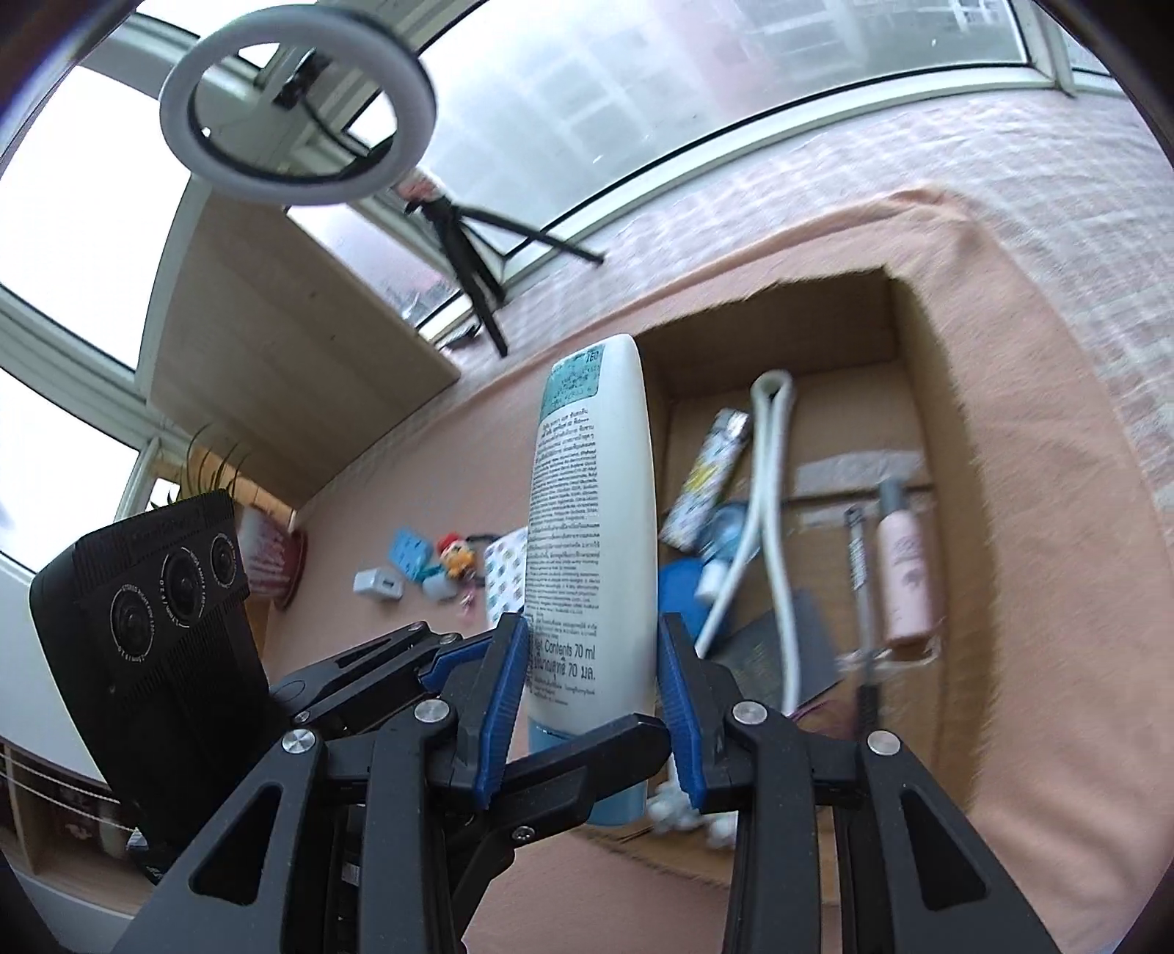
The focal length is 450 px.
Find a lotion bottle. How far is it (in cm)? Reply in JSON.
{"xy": [588, 610], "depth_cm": 9.9}
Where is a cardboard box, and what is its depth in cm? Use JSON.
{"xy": [878, 409], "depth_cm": 18.4}
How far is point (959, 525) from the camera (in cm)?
11.7
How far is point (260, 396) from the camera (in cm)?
53.0
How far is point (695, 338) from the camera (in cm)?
22.6
